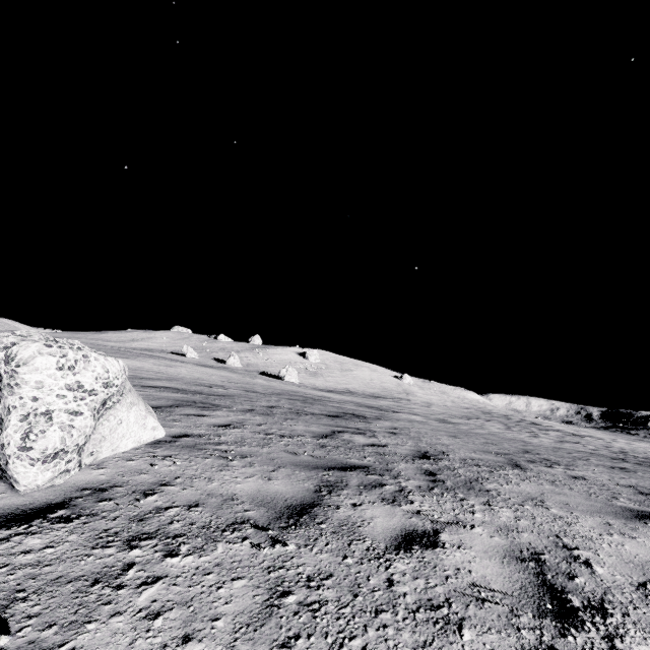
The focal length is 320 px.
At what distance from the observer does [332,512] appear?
3318 mm

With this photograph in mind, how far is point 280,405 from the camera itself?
38.4 feet

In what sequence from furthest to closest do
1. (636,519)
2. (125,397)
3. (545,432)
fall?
(545,432) > (636,519) > (125,397)

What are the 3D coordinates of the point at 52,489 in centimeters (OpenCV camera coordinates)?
(-263, 158, 313)

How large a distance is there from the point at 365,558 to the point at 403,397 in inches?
2208

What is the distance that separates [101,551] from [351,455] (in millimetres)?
4040

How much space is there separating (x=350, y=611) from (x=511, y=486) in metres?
4.00

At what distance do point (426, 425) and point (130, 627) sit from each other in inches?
540

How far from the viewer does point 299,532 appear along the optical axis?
2875mm

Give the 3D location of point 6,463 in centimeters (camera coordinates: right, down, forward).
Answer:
(-258, 112, 263)

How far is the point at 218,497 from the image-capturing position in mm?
3357

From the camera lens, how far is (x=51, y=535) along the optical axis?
2441mm

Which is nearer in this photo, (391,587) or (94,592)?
(94,592)

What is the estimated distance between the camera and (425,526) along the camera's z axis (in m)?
3.25

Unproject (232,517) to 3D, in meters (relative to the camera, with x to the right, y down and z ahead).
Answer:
(-0.86, 1.77, 3.00)

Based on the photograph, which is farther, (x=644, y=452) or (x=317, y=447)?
(x=644, y=452)

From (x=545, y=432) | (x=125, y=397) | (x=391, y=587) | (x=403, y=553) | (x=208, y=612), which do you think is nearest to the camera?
(x=208, y=612)

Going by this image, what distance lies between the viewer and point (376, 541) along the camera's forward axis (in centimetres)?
287

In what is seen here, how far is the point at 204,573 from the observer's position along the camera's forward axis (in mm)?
2236

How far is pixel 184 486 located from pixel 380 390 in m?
58.0

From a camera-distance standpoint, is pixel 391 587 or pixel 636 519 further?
pixel 636 519

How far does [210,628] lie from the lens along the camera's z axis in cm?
182

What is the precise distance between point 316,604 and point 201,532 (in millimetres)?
1159
